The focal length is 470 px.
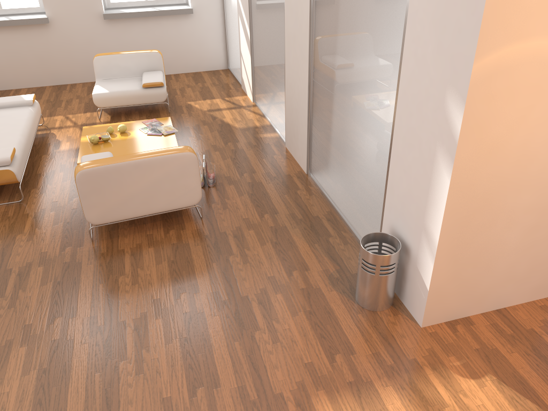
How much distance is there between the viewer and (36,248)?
371cm

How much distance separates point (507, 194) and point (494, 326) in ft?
2.92

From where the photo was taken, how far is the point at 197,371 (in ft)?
8.77

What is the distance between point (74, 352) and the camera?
2.81 m

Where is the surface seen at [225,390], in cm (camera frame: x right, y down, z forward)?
(-26, 100, 256)

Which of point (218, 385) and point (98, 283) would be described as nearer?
point (218, 385)

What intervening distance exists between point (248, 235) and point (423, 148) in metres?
1.69

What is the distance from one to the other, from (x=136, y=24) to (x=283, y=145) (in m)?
3.67

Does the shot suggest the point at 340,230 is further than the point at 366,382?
Yes

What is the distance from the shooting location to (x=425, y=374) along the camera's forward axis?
263 cm

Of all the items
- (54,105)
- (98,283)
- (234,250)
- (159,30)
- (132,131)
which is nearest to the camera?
(98,283)

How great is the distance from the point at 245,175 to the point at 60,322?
2257 millimetres

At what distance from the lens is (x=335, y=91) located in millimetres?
3692

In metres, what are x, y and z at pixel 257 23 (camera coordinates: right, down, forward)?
(-0.20, -2.18, 5.69)

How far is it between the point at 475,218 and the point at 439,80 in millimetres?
774

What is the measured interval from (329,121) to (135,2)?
5069 millimetres

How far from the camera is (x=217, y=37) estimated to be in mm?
7745

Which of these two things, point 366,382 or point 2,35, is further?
point 2,35

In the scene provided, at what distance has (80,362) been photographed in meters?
2.74

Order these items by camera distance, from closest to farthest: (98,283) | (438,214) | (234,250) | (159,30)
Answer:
(438,214)
(98,283)
(234,250)
(159,30)

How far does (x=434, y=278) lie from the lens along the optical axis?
2731 millimetres

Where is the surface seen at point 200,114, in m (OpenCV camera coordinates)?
(-0.95, -1.19, 6.20)

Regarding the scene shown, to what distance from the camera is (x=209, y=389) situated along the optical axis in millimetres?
2571
